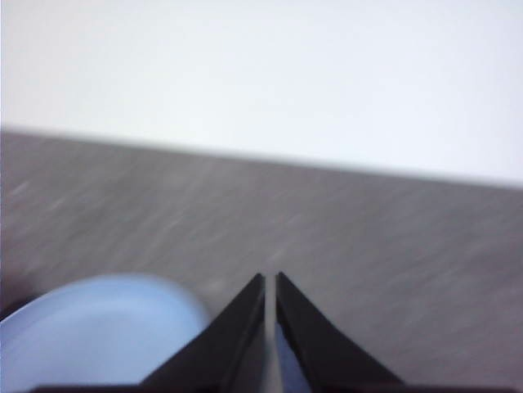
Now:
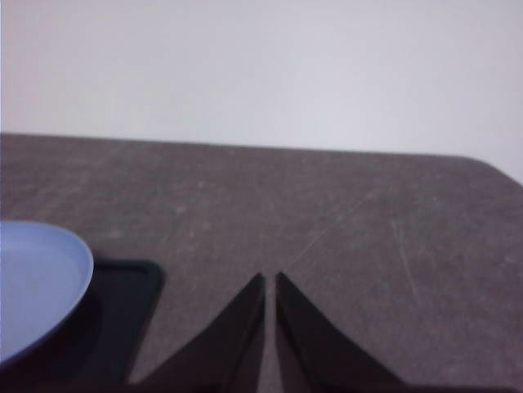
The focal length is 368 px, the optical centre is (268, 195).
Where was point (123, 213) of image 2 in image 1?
[224, 256]
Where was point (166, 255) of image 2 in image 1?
hidden
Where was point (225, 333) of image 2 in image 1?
on the gripper
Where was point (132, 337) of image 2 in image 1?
out of view
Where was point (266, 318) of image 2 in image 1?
on the gripper
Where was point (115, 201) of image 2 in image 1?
[214, 239]
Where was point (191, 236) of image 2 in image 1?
hidden
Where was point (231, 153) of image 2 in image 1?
[321, 177]
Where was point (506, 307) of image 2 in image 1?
out of view
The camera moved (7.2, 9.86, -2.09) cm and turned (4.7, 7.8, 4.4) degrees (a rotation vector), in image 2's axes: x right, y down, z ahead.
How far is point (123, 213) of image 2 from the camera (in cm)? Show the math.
Same point in image 1: (224, 256)
Lens distortion: small
Corrected for the turn = (224, 256) rotated by (-4.7, -7.8, -4.4) degrees = (177, 295)
Shift in y = 295 - 213 = 82 px
Pixels from centre = 295 - 195 = 100 px
Depth = (focal length × move down - pixels from centre × move ahead) / shift = (368 × 9.86 - 100 × (-2.09)) / 82 = (3628.48 - (-209)) / 82 = 3837.48 / 82 = 46.8 cm
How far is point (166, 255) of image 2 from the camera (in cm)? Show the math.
Same point in image 1: hidden, so can't triangulate
Estimated depth ≈ 39.6 cm
